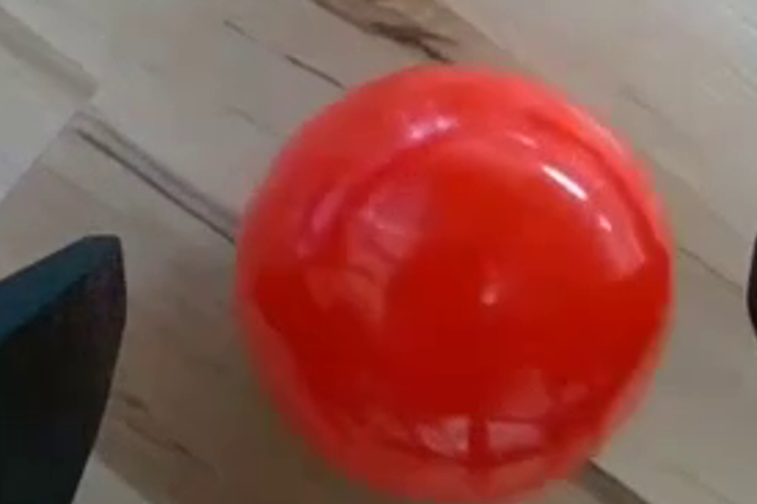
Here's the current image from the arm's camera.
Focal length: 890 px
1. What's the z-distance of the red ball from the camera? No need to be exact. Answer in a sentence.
The red ball appears at a camera distance of 96 mm.
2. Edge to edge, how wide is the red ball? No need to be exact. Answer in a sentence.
A gripper closing on the red ball needs an opening of about 51 mm.
